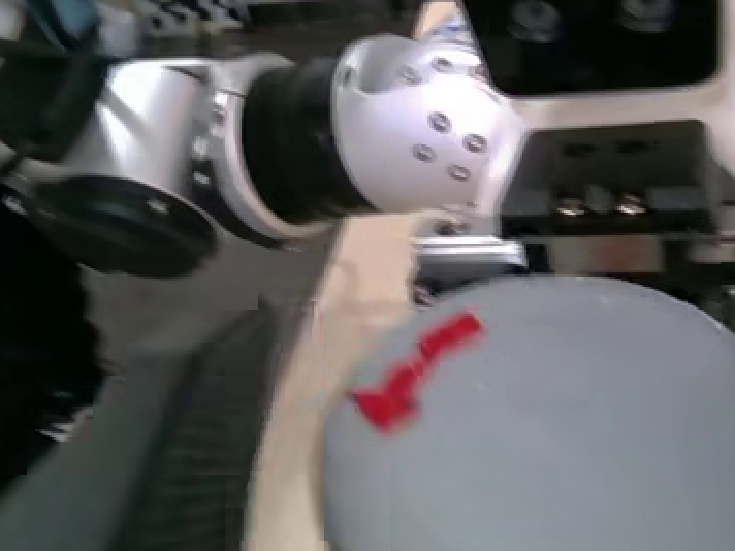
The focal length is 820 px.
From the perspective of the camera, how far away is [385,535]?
0.240 feet

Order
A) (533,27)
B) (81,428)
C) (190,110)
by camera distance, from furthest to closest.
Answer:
(190,110), (533,27), (81,428)

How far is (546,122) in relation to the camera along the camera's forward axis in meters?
0.156

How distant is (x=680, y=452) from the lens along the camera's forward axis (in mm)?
73

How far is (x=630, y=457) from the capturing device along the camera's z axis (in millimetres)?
74

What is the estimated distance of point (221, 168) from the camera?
0.281 meters

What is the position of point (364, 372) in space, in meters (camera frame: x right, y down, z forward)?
(0.000, 0.010, 0.086)

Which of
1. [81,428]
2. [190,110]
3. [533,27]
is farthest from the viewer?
[190,110]

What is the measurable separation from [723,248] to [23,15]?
24.5 cm

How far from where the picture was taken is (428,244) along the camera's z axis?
0.488 ft

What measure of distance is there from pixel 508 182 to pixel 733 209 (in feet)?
0.129

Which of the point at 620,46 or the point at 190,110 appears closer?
the point at 620,46

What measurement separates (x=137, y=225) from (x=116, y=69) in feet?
0.184

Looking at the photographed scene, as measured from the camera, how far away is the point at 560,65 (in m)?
0.139

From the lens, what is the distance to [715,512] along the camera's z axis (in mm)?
69

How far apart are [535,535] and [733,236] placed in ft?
0.264

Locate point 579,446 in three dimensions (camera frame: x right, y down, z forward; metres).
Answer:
(0.020, 0.016, 0.075)

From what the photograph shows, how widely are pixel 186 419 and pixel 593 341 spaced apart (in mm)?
41

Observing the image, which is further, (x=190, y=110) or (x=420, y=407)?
(x=190, y=110)

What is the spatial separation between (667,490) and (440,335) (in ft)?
0.091

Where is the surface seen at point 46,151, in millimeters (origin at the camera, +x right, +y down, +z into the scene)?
(-105, -41, 277)

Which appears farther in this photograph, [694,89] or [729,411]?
[694,89]

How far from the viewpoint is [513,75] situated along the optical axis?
0.144 metres
